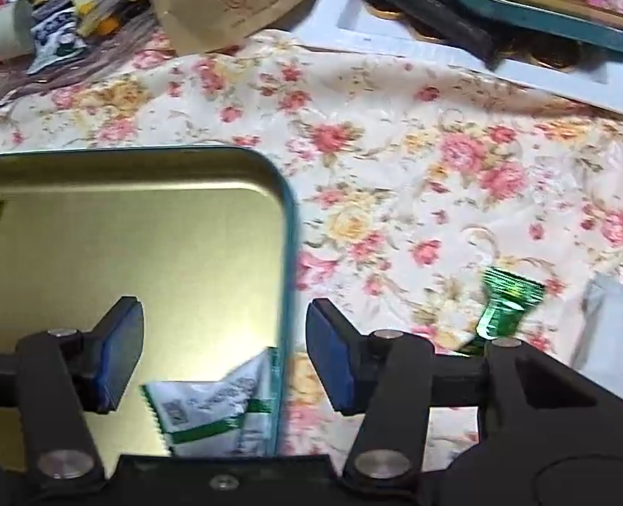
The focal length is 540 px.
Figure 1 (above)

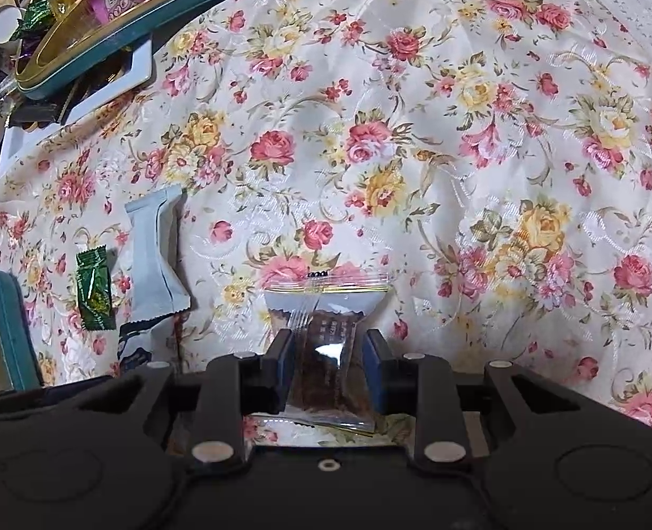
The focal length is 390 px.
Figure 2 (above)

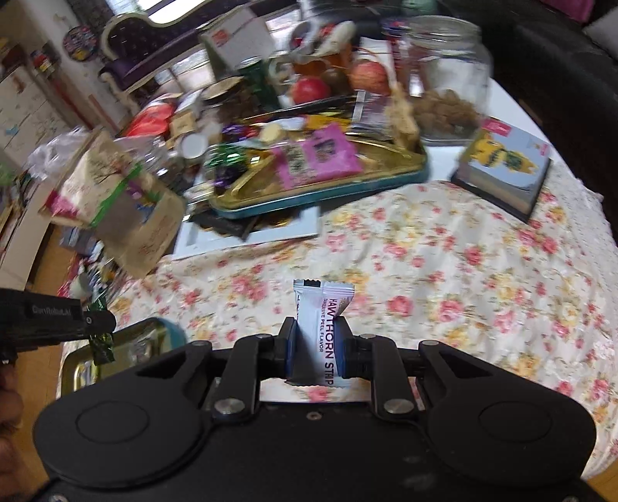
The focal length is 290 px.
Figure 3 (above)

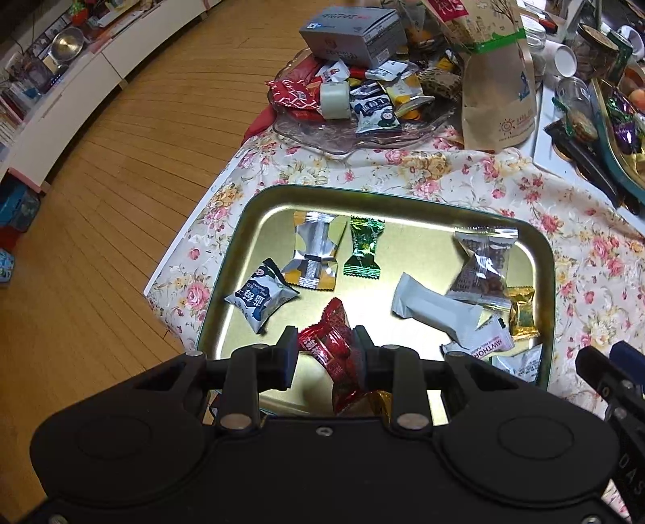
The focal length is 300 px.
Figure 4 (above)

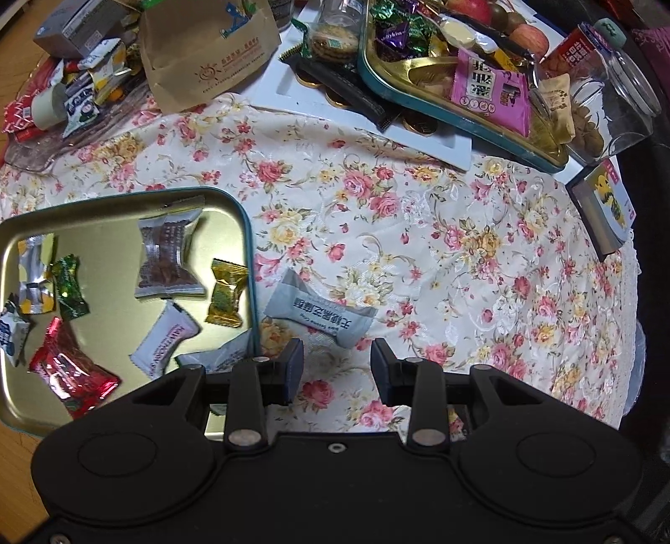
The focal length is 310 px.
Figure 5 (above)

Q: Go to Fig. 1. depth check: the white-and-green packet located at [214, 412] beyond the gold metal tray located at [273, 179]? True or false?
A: false
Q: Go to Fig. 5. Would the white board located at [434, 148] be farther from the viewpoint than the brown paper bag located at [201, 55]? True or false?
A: true
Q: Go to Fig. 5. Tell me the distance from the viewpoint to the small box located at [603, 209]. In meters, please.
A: The small box located at [603, 209] has a depth from the camera of 0.313 m.
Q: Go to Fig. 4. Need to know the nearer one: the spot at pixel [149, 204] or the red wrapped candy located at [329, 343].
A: Between the spot at pixel [149, 204] and the red wrapped candy located at [329, 343], the lens is nearest to the red wrapped candy located at [329, 343].
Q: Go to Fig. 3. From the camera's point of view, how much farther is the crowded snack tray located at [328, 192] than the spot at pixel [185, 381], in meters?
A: The front-to-back separation from the spot at pixel [185, 381] back to the crowded snack tray located at [328, 192] is 0.296 m.
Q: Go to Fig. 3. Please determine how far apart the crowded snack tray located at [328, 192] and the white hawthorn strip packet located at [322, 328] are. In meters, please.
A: The segment joining the crowded snack tray located at [328, 192] and the white hawthorn strip packet located at [322, 328] has a length of 0.259 m.
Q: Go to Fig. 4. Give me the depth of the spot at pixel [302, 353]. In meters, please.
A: The camera is separated from the spot at pixel [302, 353] by 0.263 m.
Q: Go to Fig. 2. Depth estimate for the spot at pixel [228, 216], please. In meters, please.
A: Relative to the camera, the spot at pixel [228, 216] sits at a depth of 0.227 m.
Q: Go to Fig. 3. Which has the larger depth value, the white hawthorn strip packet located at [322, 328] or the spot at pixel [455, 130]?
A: For the white hawthorn strip packet located at [322, 328] versus the spot at pixel [455, 130], the deeper object is the spot at pixel [455, 130].
